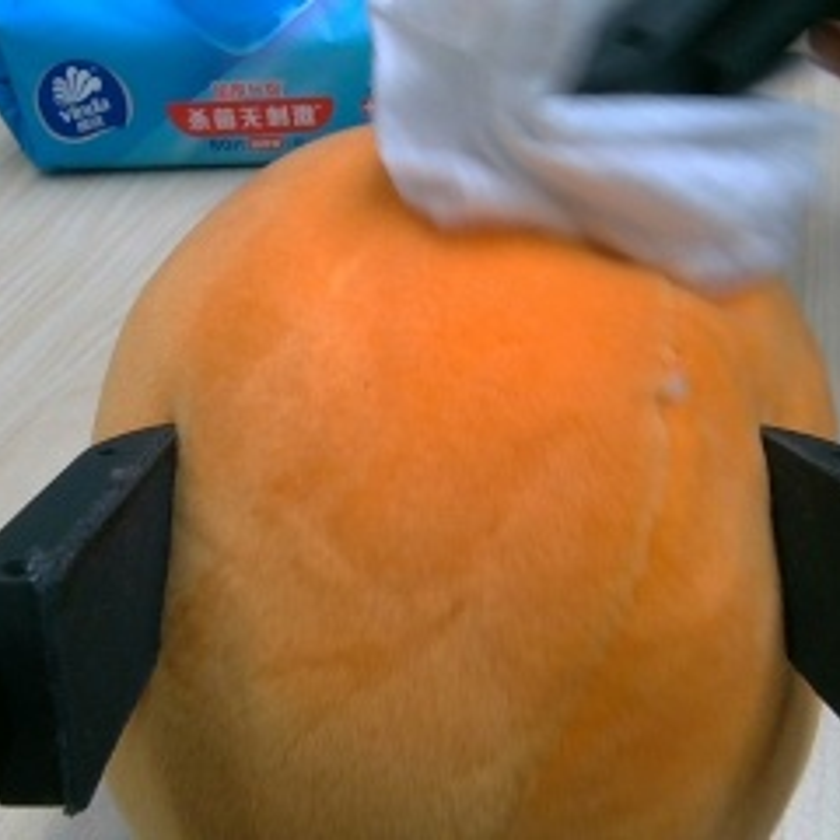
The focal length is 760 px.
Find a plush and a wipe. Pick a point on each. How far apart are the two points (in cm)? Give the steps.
Plush: pixel (474, 659), depth ≈ 7.1 cm
Wipe: pixel (666, 176), depth ≈ 8.8 cm
Difference in the image plane ≈ 5.6 cm
Depth difference = 8.8 - 7.1 = 1.7 cm
Total distance = √(difference in the image plane² + depth difference²) = √(5.6² + 1.7²) = 5.9 cm
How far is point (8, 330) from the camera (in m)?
0.24
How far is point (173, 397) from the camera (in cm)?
8.9
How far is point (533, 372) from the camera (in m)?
0.08
